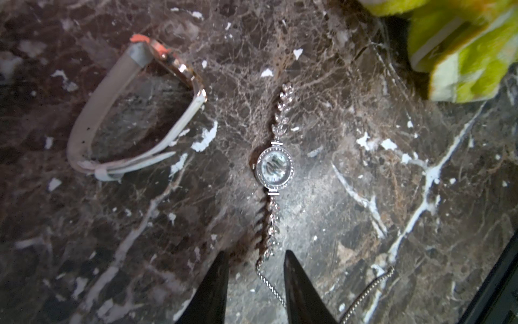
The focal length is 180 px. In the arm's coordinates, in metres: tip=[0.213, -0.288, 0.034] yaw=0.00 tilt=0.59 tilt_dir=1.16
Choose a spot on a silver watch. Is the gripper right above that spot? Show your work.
Silver watch: at (274, 168)
Going straight down, the gripper lands at: (245, 243)
Error right in the image ≈ 0.020 m
Error up in the image ≈ 0.045 m
Image right, in the arm's axes = (cos(yaw), sin(yaw)) = (cos(0.00), sin(0.00)) = (1.000, 0.000)
Image up, in the arm's axes = (-sin(yaw), cos(yaw)) = (0.000, 1.000)
Move = error right × image right + error up × image up = 0.020 × (1.000, 0.000) + 0.045 × (0.000, 1.000) = (0.020, 0.045) m
New position = tip + move = (0.213, -0.288) + (0.020, 0.045) = (0.233, -0.243) m
Length of the move = √(0.020² + 0.045²) = 0.049 m
Lined up (within 0.02 m)? 0.049 ≥ 0.02, so no
